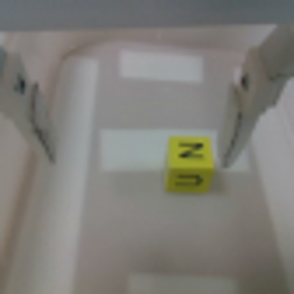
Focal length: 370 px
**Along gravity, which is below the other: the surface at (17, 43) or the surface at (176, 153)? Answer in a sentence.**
The one that's lower is the surface at (176, 153).

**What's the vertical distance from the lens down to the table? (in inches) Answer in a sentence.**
The lens's height over the table is 10.3 inches.

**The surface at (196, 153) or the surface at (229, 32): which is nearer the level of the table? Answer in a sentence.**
Of the surface at (196, 153) and the surface at (229, 32), the surface at (229, 32) is lower.

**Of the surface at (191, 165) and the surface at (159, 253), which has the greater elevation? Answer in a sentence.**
The one that's higher is the surface at (191, 165).

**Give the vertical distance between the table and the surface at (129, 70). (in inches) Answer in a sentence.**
Measured up from the table, the surface at (129, 70) is at 0.0 inches.

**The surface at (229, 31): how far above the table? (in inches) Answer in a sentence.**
Relative to the table, the height of the surface at (229, 31) is 0.7 inches.

